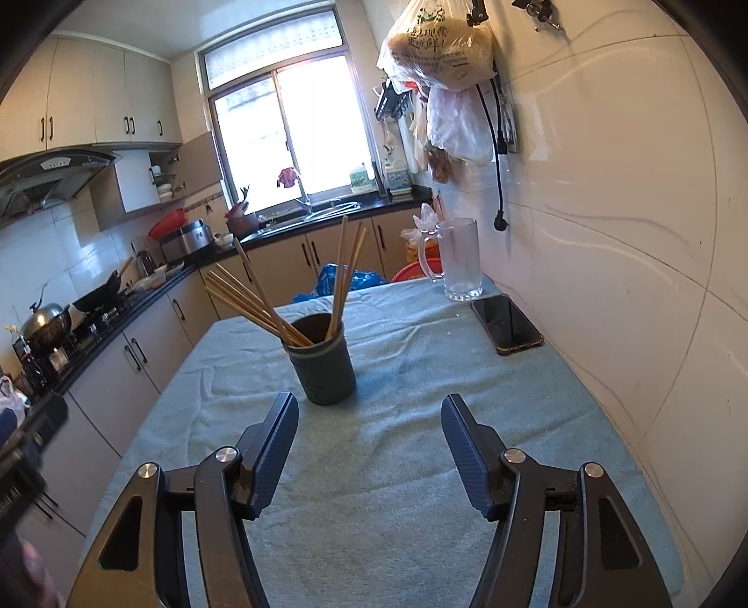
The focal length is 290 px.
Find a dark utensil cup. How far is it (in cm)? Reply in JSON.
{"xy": [323, 366], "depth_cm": 33.9}
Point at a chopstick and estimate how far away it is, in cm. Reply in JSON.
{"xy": [328, 336], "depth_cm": 35.5}
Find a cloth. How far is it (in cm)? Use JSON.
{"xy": [370, 518], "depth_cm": 22.3}
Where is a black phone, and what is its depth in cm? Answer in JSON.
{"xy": [510, 330], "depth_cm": 41.2}
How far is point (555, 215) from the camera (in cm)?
44.5
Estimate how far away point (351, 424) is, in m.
0.335
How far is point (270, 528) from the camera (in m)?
0.221
